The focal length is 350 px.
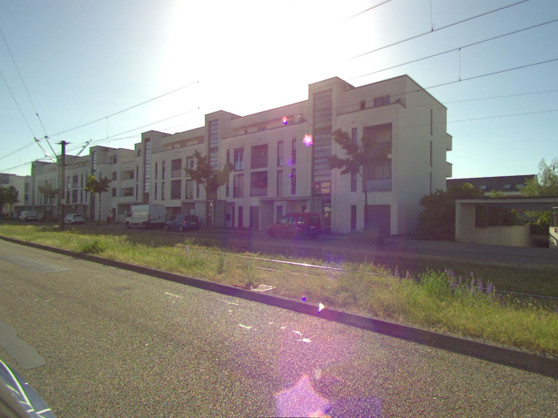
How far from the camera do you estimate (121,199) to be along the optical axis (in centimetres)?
5952

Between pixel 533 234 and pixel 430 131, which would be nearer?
pixel 430 131

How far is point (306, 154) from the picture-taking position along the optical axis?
31.7m

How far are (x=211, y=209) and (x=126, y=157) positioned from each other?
1320 inches

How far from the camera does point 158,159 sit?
162 feet

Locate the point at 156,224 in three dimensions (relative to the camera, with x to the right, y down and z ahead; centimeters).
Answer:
(-1228, 153, 3560)

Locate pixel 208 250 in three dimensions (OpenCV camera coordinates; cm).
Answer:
(-294, 168, 1468)

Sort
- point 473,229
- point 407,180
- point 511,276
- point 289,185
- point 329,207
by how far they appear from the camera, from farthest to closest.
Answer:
1. point 289,185
2. point 329,207
3. point 407,180
4. point 473,229
5. point 511,276

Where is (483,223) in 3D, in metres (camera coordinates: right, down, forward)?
(13.82, 0.98, 23.05)

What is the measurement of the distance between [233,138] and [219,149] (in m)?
2.61

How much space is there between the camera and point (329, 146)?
30.4 meters

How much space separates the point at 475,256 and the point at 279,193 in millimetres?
21907

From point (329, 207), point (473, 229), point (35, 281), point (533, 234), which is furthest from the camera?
point (533, 234)

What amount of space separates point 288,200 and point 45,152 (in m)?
19.9

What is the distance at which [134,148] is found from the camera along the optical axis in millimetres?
56966

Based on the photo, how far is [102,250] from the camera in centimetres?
1161

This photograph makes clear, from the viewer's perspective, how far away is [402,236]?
2597 cm

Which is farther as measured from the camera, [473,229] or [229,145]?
[229,145]

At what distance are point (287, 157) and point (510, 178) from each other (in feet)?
175

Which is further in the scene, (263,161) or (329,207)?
(263,161)

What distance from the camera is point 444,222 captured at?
2199cm

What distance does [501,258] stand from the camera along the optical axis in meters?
13.3

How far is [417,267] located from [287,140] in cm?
2451
